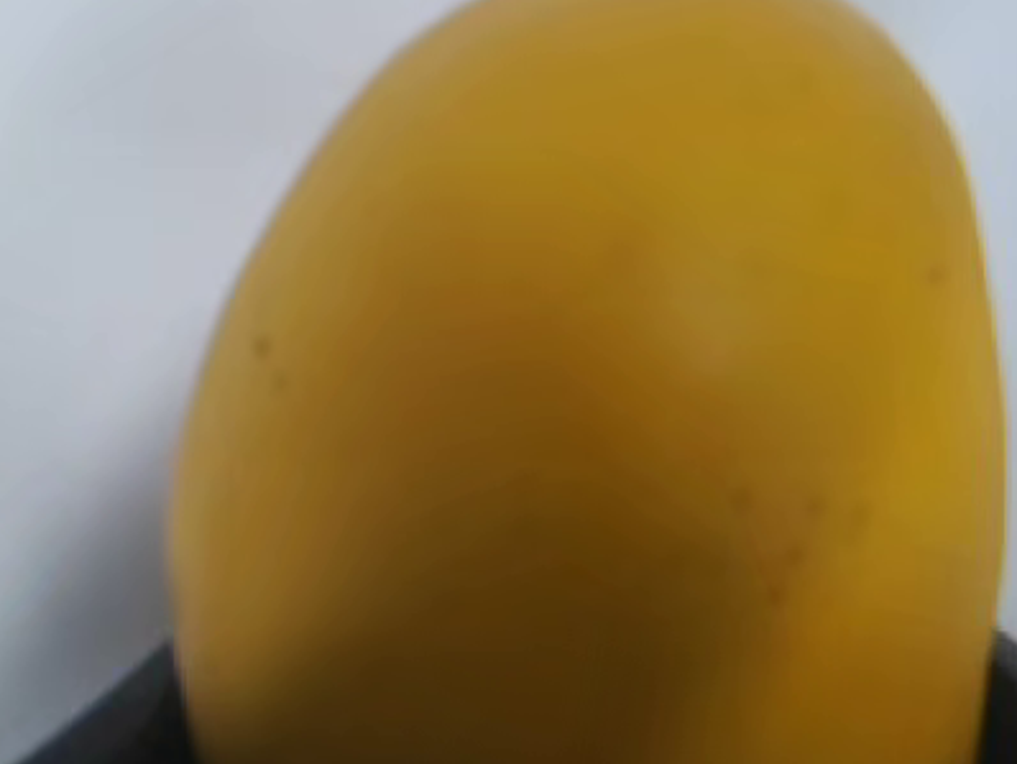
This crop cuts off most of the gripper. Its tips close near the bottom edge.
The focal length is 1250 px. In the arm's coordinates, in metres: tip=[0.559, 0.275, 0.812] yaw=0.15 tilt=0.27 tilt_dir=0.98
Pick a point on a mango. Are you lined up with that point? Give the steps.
Mango: pixel (588, 512)
Where the gripper would land: (591, 748)
Gap right in the picture: about -0.009 m
Gap up in the picture: about 0.035 m
Picture right, in the arm's axes = (cos(yaw), sin(yaw)) = (cos(0.15), sin(0.15)) = (0.989, 0.149)
Picture up, in the arm's axes = (-sin(yaw), cos(yaw)) = (-0.149, 0.989)
Move = gap right * picture right + gap up * picture up = -0.009 * (0.989, 0.149) + 0.035 * (-0.149, 0.989) = (-0.014, 0.033) m
Goal = tip + move = (0.559, 0.275) + (-0.014, 0.033) = (0.545, 0.308) m
Distance to move = sqrt((-0.014)^2 + 0.033^2) = 0.036 m
Lined up (within 0.02 m)? 0.036 >= 0.02, so no
